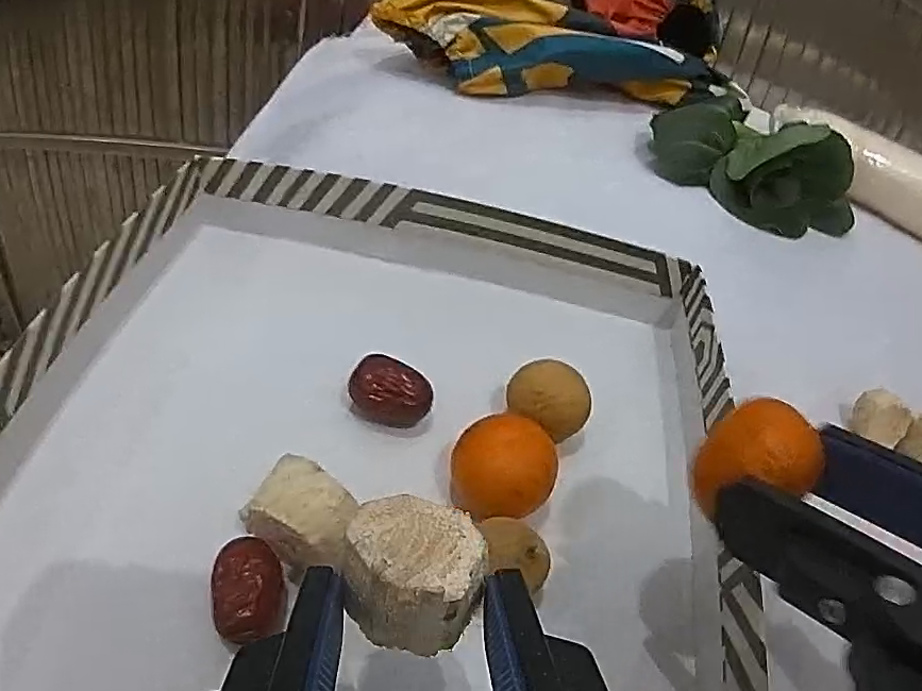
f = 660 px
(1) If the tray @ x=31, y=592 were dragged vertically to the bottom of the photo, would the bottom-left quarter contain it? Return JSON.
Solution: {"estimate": "yes"}
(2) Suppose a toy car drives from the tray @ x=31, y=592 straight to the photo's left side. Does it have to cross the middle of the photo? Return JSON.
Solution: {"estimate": "no"}
